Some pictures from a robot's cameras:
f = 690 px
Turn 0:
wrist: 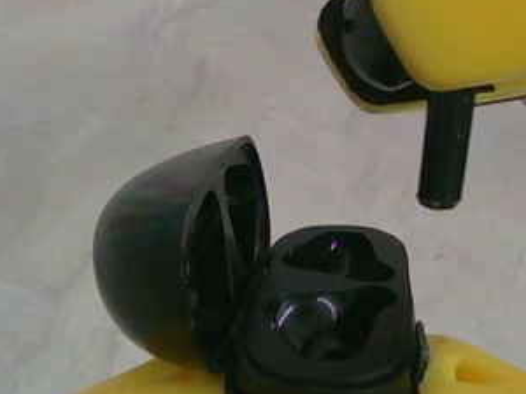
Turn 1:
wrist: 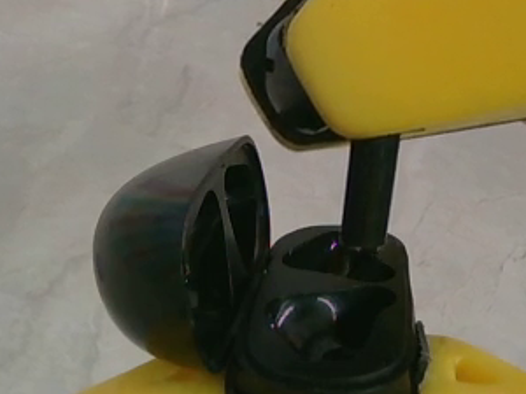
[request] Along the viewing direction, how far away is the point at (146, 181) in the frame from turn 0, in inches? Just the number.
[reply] 3.2
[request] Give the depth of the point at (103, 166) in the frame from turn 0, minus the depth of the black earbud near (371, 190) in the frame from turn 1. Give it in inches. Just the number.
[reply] 13.3
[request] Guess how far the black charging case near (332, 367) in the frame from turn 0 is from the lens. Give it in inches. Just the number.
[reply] 2.8
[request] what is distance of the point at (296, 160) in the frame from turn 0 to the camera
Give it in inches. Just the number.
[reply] 19.0
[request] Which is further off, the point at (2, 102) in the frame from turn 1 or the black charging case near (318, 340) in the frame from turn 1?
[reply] point at (2, 102) in the frame from turn 1
